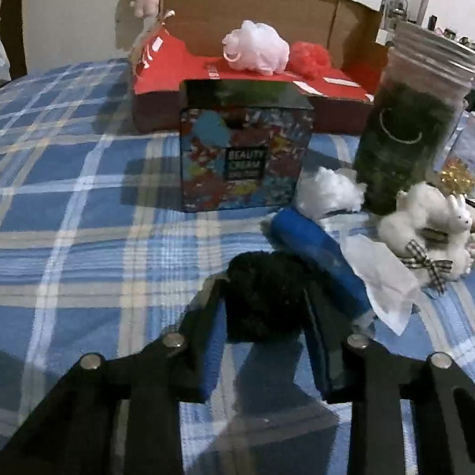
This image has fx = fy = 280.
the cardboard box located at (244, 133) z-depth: 0.133 m.
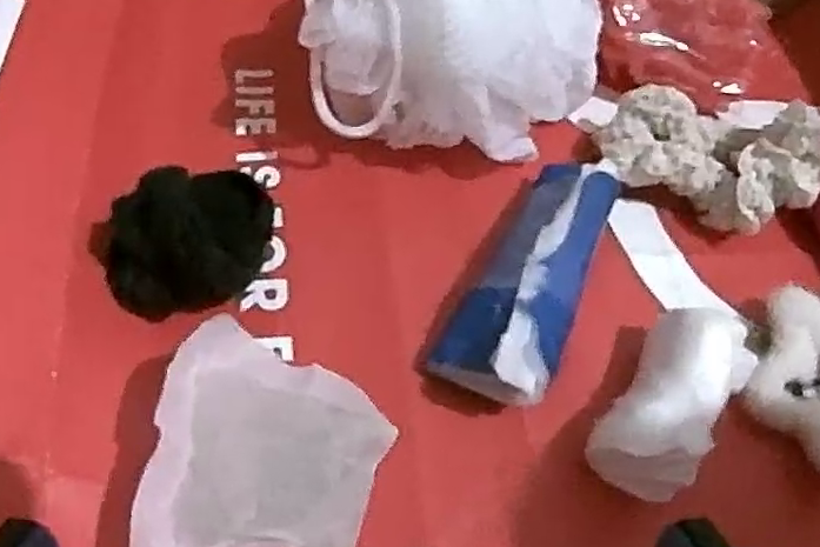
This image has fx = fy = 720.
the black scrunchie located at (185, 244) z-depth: 0.164 m.
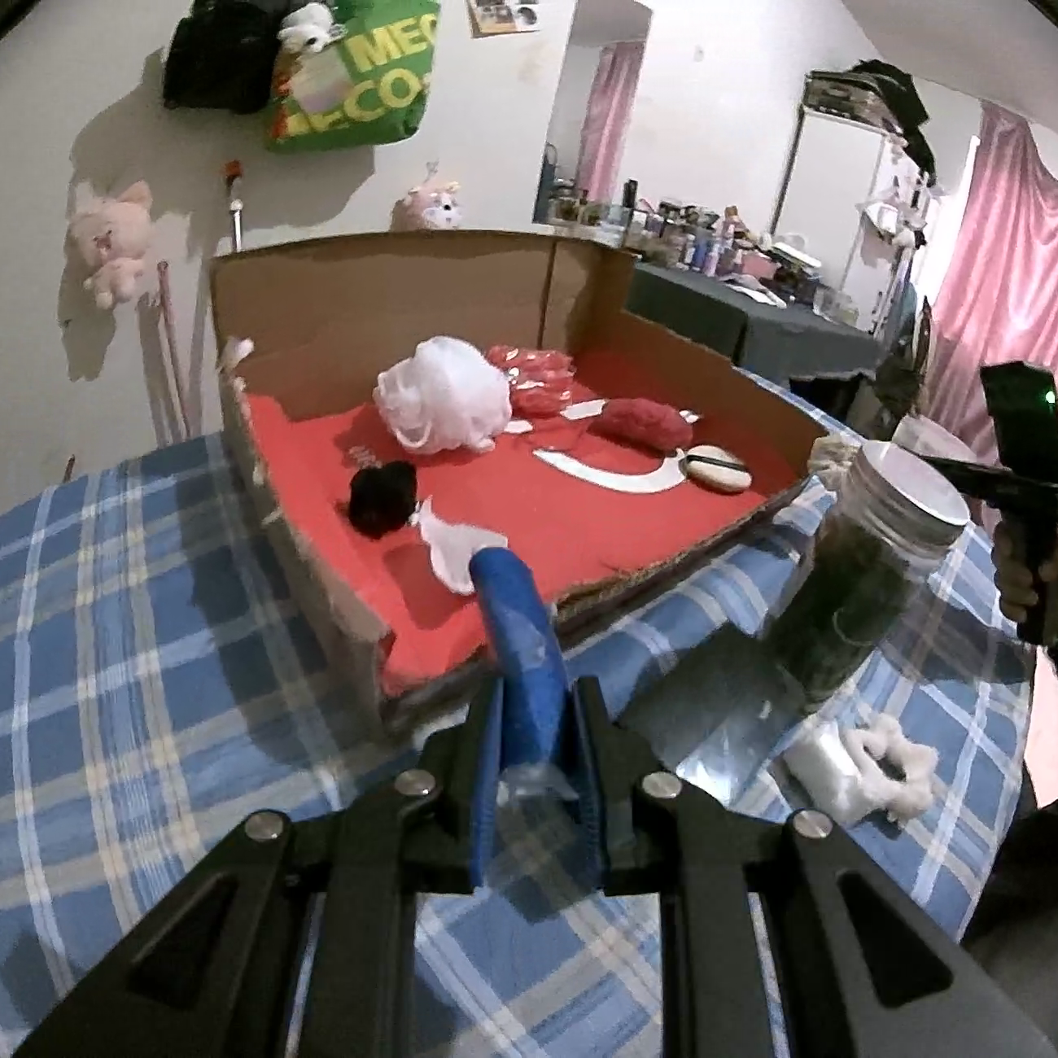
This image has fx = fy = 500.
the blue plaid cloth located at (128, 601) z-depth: 0.197 m.
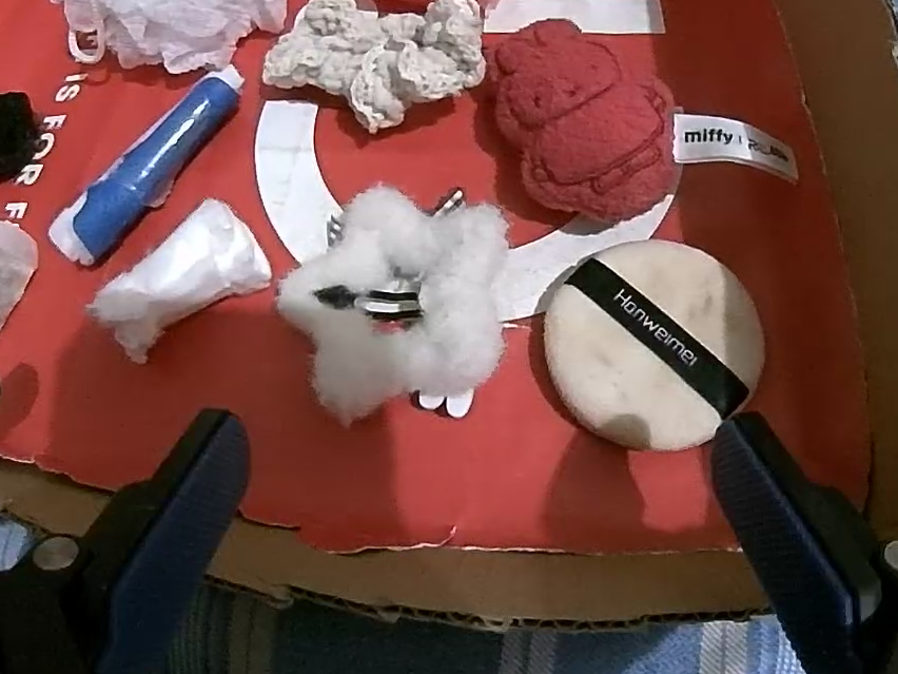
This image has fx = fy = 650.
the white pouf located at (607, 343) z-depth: 0.153 m.
